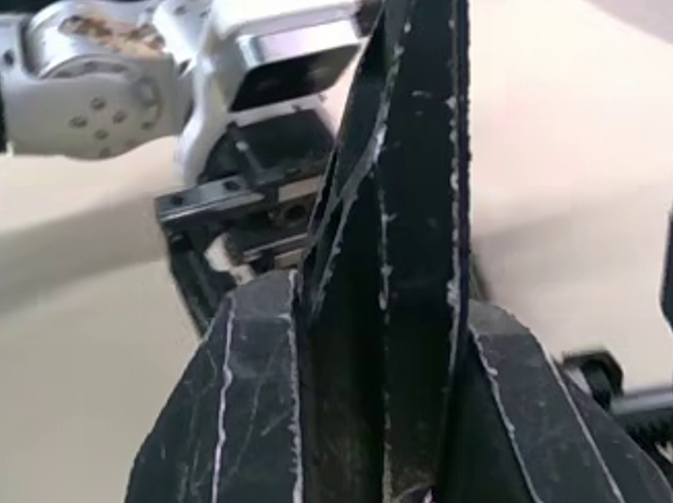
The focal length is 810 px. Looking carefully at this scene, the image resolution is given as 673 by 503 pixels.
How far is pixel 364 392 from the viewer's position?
0.08 metres

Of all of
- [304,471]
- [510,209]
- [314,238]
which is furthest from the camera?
[510,209]

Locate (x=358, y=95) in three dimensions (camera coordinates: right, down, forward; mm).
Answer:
(2, -15, 79)

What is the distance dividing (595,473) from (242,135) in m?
0.23

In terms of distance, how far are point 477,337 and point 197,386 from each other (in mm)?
27

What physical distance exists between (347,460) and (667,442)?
11.2 cm

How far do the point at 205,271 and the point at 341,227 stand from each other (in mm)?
192

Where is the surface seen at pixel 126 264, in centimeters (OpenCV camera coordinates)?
(-9.3, 0.6, 36.1)

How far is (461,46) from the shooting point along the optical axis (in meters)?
0.07

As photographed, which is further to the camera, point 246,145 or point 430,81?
point 246,145

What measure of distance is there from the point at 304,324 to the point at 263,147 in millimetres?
199

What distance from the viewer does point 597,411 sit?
0.229 feet

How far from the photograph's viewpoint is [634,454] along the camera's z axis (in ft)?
0.22

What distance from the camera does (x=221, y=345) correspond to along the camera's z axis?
7.3 cm

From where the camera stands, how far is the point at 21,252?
0.38m

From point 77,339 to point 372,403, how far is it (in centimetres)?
26.9

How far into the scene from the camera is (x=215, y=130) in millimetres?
276

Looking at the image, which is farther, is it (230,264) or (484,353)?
(230,264)

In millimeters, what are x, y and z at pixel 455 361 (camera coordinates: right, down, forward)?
(11, 10, 75)

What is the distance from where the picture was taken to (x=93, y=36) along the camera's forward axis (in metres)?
0.31

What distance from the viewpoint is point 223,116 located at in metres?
0.27

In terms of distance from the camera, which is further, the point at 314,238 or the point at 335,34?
the point at 335,34

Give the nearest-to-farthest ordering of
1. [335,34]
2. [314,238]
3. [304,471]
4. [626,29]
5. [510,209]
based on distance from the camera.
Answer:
[304,471] → [314,238] → [335,34] → [510,209] → [626,29]
